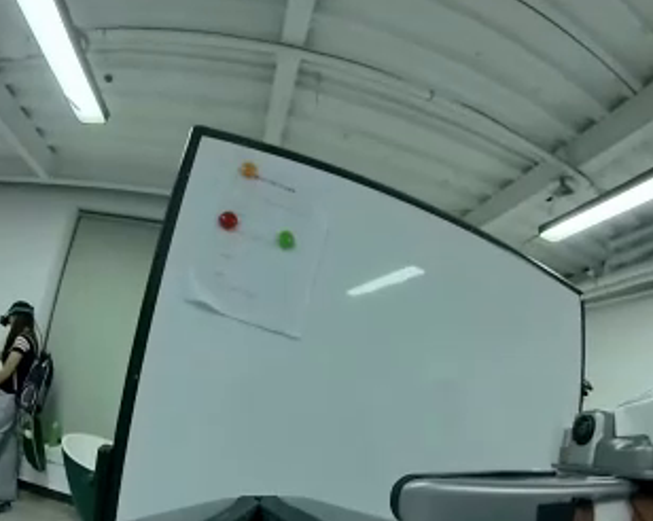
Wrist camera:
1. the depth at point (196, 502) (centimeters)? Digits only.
35
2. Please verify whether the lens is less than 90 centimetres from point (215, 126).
no
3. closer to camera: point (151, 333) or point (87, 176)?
point (151, 333)
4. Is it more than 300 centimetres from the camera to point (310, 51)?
no
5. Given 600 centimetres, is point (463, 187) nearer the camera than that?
yes
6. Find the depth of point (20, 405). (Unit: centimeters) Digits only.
150
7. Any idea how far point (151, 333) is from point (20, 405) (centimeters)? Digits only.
241
